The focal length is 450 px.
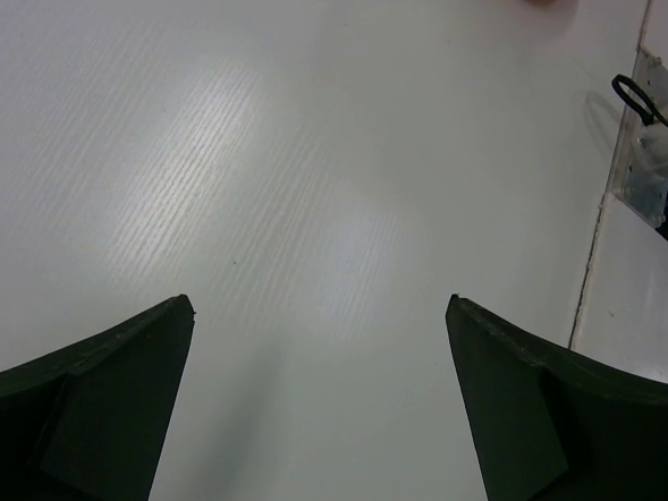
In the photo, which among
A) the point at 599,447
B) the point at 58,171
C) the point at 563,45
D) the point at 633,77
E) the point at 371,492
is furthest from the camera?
the point at 633,77

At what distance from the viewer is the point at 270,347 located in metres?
0.287

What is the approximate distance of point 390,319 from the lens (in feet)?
1.082

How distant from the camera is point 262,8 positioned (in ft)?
1.021

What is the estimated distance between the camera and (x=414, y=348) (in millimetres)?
337

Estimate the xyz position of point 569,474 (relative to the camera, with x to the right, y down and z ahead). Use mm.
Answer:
(39, 37, 72)

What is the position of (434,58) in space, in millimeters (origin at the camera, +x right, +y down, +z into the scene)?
(86, -164, 378)

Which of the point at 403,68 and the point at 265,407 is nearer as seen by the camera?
the point at 265,407

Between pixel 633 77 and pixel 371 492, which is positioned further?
pixel 633 77

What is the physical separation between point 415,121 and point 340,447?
0.832ft

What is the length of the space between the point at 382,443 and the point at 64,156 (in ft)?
0.901

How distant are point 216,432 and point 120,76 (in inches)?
8.70

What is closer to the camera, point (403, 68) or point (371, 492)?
point (371, 492)

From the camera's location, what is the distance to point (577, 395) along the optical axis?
7.0 cm

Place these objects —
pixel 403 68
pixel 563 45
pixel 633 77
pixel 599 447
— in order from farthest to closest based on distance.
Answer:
1. pixel 633 77
2. pixel 563 45
3. pixel 403 68
4. pixel 599 447

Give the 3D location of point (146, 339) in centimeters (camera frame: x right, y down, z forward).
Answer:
(-4.9, 2.3, 11.6)

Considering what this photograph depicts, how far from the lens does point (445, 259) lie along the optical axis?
1.179ft

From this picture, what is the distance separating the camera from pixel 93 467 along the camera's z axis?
9.0cm

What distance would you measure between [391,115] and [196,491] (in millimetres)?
293

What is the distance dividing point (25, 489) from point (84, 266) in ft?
0.649

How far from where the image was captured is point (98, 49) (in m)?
0.261

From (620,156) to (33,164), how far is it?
53.6cm

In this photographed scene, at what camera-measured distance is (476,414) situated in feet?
0.393
